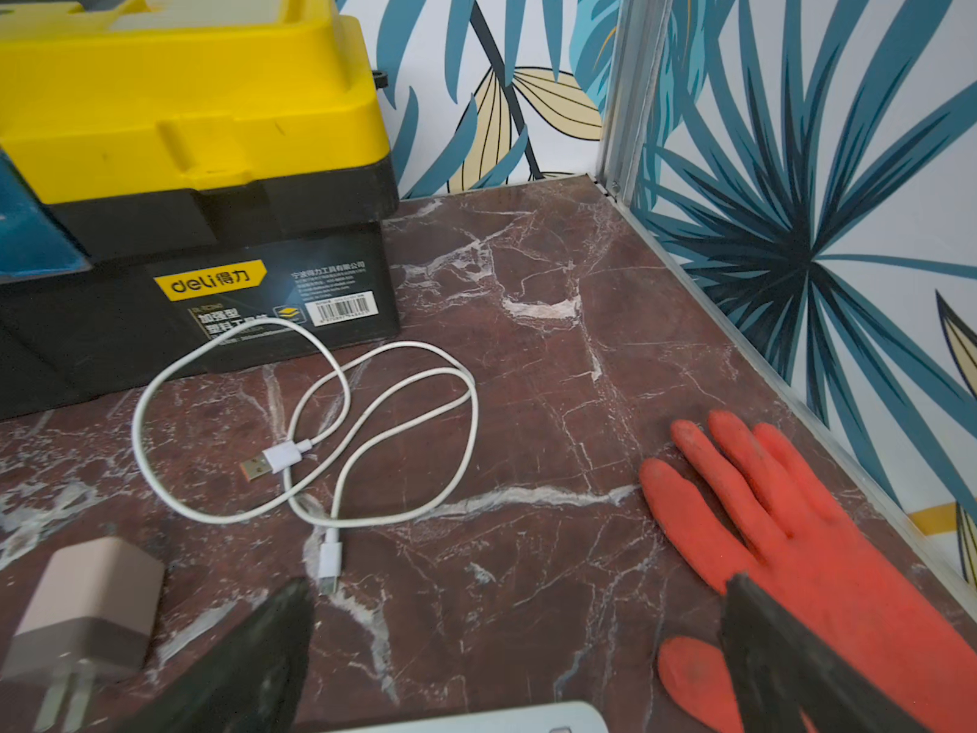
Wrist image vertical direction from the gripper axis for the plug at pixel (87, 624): Down.
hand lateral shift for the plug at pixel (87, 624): 6.6 inches left.
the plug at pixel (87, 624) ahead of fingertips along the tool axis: 1.5 inches.
